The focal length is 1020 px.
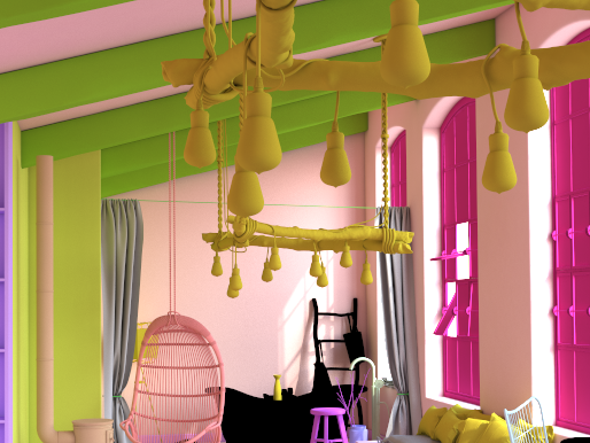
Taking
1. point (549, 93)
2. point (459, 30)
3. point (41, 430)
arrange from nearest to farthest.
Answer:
point (41, 430) < point (549, 93) < point (459, 30)

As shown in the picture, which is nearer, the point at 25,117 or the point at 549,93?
the point at 25,117

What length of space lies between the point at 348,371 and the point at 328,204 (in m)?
2.10

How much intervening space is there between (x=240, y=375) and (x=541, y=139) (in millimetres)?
5584

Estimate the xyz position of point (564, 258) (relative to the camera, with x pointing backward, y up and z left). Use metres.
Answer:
(-8.00, -0.29, -2.10)

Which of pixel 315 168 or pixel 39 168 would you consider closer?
pixel 39 168

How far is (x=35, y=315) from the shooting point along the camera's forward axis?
885cm

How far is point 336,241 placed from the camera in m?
8.47

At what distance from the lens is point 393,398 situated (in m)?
11.7

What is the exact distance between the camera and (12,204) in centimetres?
703

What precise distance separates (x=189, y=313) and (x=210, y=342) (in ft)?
12.1

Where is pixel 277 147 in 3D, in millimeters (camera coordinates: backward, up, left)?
(-2234, 161, 39)

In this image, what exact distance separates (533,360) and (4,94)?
14.9ft

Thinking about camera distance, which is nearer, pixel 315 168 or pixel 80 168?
pixel 80 168

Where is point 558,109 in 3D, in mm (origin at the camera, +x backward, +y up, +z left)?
(-8162, 881, -2081)

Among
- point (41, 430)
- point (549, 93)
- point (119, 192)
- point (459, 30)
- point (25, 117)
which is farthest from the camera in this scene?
point (119, 192)

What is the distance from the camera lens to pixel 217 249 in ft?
28.7

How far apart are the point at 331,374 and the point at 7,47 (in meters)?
7.94

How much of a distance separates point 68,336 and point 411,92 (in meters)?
6.30

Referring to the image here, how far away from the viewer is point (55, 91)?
6091 millimetres

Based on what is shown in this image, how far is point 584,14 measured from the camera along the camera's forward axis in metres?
7.30

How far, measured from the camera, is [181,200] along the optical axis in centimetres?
1246

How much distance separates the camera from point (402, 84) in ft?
6.81
